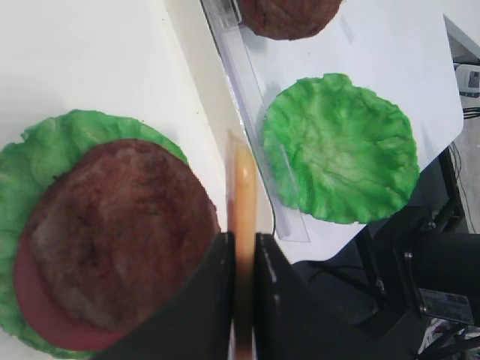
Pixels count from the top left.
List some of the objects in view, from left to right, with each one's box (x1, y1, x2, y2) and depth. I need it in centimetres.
- green leaf-shaped plate: [0, 110, 187, 358]; 17.0 cm
- green leaf-shaped plate: [262, 74, 419, 224]; 26.4 cm

